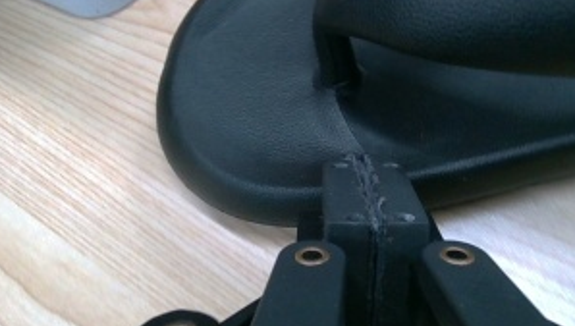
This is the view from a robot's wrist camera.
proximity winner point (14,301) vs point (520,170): point (520,170)
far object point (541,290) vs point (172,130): point (172,130)
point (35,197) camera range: 155 mm
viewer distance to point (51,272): 142 mm
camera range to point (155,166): 149 mm
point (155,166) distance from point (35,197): 45 mm
